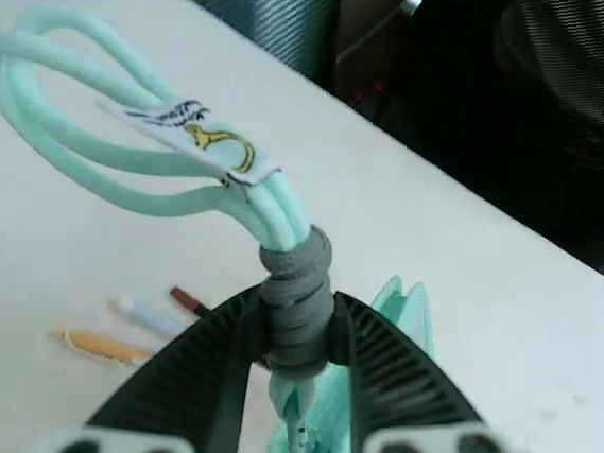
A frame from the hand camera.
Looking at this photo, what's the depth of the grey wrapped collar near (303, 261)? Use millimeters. Depth: 116 millimeters.
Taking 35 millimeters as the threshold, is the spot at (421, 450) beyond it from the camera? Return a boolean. true
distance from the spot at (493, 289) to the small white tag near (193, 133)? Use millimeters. Best guess: 393 millimeters.
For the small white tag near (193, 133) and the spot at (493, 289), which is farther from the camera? Farther: the spot at (493, 289)
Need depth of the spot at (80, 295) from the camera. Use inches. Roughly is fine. The depth is 15 inches.
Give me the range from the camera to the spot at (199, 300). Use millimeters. Maybe 401 millimeters.
